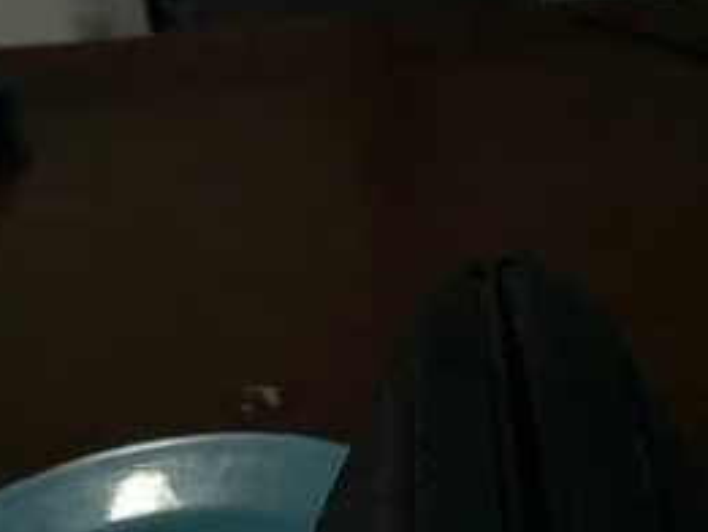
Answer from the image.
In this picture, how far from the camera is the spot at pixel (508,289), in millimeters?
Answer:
about 95 millimeters
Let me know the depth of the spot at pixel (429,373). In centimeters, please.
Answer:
about 8.6 centimeters
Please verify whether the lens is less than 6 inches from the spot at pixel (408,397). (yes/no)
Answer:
yes
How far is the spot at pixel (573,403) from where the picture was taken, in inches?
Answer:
about 3.3 inches
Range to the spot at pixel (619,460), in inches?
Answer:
about 3.1 inches
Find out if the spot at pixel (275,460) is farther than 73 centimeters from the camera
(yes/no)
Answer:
no
